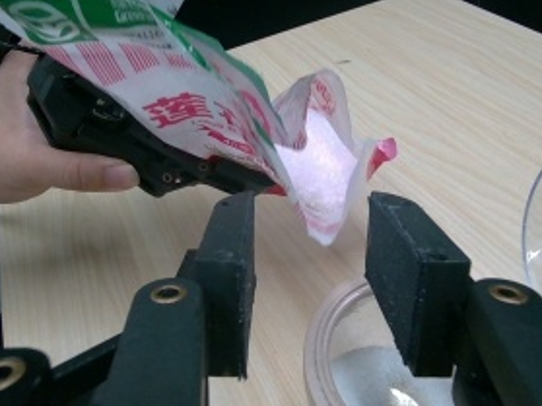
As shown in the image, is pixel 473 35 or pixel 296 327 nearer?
pixel 296 327

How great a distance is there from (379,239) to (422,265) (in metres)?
0.02

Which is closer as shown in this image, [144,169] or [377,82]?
[144,169]

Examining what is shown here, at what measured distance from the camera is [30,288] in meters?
0.31

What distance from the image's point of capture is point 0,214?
0.36m

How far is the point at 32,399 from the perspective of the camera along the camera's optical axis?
5.5 cm

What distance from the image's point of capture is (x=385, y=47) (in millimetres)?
491

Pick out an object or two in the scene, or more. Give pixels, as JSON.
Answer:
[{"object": "jar", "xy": [368, 375]}]

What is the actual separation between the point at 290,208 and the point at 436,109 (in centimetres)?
18.4

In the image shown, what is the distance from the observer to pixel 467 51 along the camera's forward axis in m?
0.47

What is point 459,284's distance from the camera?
7.3cm

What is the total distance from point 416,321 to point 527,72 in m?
0.46

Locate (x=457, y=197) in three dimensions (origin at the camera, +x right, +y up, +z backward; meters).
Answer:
(0.145, 0.005, -0.325)

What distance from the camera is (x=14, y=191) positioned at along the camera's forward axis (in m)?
0.23

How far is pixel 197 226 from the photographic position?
33.1 centimetres

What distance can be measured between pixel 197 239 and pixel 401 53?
326 millimetres

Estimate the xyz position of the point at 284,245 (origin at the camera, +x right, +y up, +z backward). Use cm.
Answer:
(1.0, -3.1, -31.0)

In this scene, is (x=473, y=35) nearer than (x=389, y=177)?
No
